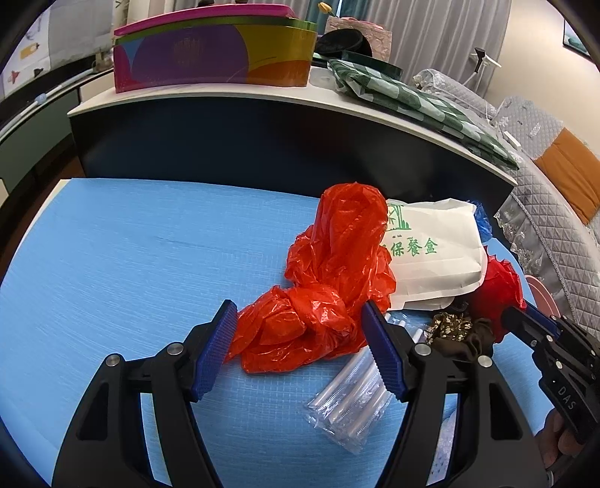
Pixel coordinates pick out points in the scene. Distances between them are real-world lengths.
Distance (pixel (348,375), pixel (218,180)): 21.2 cm
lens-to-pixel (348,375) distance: 12.8 cm
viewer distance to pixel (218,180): 22.4 cm
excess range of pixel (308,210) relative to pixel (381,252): 9.1 cm
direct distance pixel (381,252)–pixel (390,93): 15.5 cm
